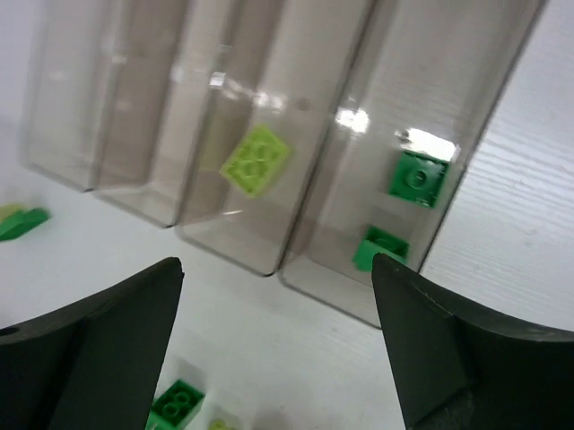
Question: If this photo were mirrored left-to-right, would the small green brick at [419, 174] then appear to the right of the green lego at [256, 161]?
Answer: no

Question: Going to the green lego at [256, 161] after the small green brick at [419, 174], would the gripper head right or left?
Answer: left

